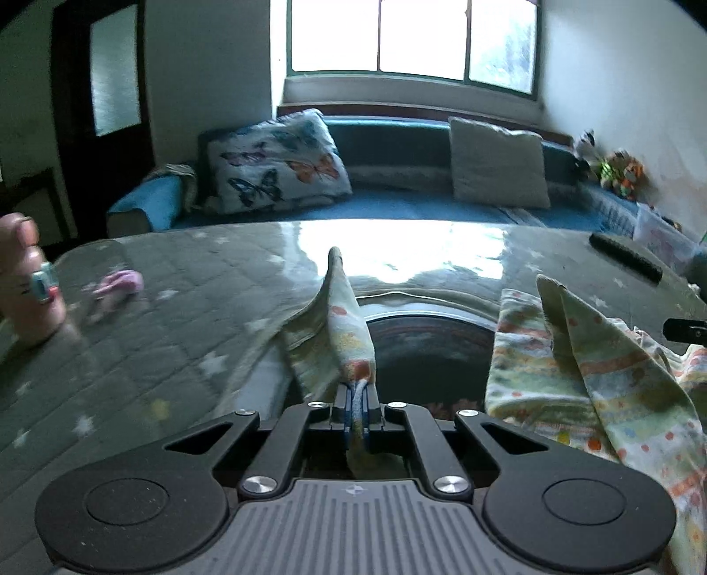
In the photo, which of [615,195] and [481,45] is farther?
[481,45]

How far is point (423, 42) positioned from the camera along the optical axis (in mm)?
1872

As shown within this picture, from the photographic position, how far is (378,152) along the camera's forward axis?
161.3cm

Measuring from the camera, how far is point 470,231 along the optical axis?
1.554ft

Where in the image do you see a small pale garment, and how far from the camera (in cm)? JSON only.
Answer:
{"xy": [587, 371], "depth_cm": 22.9}

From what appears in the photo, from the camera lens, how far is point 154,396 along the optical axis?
22.2cm

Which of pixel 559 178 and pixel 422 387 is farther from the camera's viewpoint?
pixel 559 178

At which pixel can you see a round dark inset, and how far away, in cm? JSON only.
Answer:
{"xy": [433, 349], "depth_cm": 27.9}

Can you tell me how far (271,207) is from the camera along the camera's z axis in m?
1.365

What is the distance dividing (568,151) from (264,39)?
1.947 metres

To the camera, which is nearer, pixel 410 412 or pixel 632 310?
pixel 410 412

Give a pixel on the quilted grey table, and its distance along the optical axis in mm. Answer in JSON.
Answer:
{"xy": [185, 283], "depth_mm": 350}

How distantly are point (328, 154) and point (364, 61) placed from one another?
1.267 m

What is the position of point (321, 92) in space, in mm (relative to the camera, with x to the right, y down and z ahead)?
(-250, -1565, 1978)

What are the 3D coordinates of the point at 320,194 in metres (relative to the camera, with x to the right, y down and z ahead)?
(-0.164, -0.528, 1.429)

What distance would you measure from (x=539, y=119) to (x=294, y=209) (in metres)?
2.281

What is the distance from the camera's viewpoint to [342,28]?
178.7cm

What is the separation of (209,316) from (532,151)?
1900 mm

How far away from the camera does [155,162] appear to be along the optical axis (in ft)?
5.265

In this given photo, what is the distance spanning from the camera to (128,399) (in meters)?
0.216
